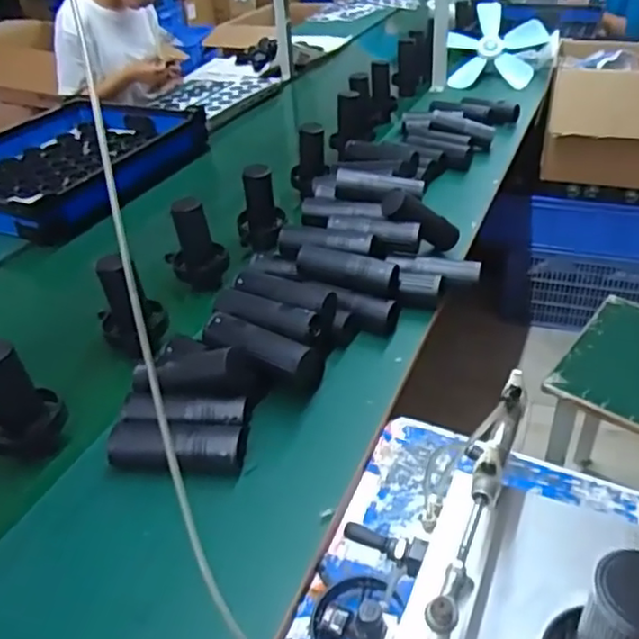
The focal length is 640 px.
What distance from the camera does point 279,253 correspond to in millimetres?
1142

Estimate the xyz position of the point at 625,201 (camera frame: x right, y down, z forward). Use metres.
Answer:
(0.937, -0.363, 1.896)

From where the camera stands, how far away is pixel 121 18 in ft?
6.73

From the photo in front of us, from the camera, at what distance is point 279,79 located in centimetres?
219.6

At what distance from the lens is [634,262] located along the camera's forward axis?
1.98 m

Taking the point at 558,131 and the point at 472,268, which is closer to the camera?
the point at 472,268

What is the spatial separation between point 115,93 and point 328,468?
1685mm

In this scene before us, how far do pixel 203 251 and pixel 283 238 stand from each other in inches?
5.89

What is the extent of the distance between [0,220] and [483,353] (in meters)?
1.58

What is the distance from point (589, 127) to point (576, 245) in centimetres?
41.1

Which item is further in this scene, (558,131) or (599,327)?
(558,131)

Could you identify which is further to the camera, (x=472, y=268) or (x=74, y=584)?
(x=472, y=268)

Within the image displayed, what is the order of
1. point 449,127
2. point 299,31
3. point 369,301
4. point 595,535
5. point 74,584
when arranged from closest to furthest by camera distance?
point 595,535 < point 74,584 < point 369,301 < point 449,127 < point 299,31

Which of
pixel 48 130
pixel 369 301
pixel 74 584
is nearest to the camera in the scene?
pixel 74 584

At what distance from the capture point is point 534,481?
79.1cm

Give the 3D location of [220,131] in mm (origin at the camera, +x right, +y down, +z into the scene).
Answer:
(-287, -550, 1861)

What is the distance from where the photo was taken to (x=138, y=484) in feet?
2.69

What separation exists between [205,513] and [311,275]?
1.413 ft

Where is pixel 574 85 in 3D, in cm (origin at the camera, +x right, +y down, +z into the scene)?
(70.6, -64.9, 171.0)

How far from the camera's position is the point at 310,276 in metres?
1.05

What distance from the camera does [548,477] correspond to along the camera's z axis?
2.598 feet

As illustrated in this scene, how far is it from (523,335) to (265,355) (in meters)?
1.58

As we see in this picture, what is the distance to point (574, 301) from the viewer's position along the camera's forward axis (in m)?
2.12
